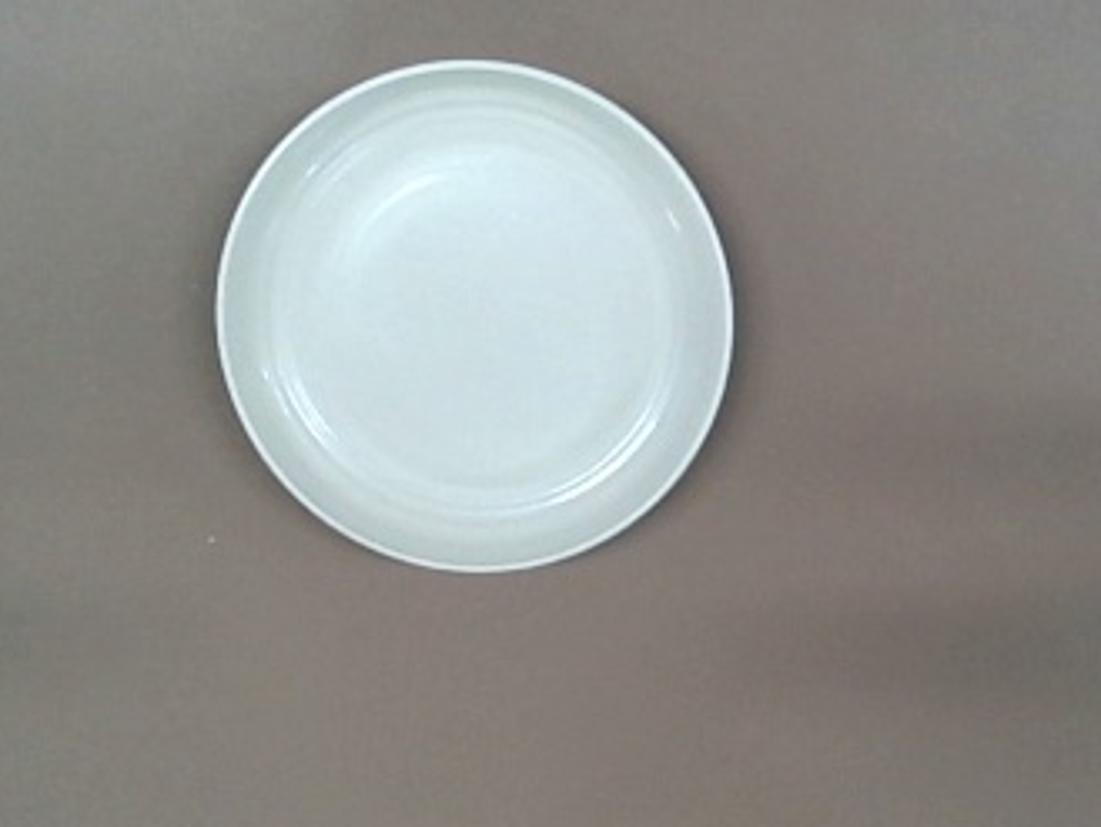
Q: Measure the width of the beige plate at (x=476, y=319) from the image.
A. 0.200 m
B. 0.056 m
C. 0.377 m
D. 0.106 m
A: A
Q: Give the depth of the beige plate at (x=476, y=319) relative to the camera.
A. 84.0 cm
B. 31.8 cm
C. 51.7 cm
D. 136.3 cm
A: C
